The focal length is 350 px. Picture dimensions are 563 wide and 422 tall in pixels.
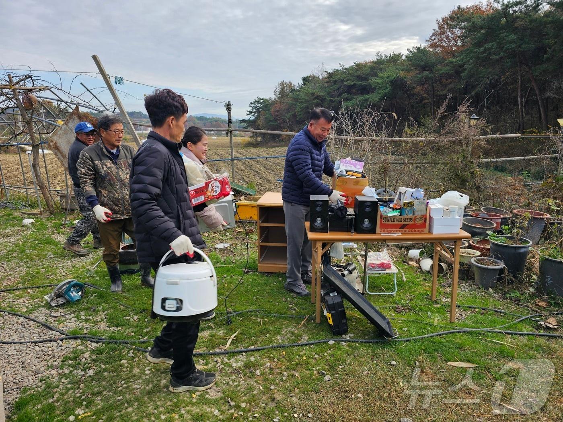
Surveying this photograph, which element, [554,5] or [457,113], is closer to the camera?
[457,113]

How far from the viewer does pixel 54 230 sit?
6.35 meters

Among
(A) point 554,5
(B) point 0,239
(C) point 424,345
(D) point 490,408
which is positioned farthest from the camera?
(A) point 554,5

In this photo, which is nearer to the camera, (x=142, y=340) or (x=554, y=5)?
(x=142, y=340)

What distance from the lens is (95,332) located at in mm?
3105

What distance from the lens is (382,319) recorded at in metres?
2.98

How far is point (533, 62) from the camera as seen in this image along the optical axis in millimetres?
15016

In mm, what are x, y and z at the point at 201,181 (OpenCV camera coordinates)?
(-624, -231, 2771)

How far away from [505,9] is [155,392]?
17.7 meters

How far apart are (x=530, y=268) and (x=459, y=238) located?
5.51 feet

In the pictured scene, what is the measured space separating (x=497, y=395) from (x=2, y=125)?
1354 centimetres

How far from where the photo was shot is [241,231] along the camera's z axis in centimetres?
613

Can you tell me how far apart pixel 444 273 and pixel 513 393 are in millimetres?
2083

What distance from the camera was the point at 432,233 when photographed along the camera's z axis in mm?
3051

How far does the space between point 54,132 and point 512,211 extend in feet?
26.2

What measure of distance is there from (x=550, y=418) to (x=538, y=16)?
16.3m

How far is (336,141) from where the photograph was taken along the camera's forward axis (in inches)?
278

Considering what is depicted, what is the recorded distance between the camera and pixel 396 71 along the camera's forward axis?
2047 centimetres

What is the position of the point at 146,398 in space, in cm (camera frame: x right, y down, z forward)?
(-89, 123, 232)

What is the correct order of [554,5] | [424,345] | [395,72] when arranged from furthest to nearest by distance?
1. [395,72]
2. [554,5]
3. [424,345]

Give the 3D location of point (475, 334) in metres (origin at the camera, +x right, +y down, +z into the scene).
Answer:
(1.65, 1.05, 3.01)

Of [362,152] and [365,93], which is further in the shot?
[365,93]

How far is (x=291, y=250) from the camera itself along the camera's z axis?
3721mm
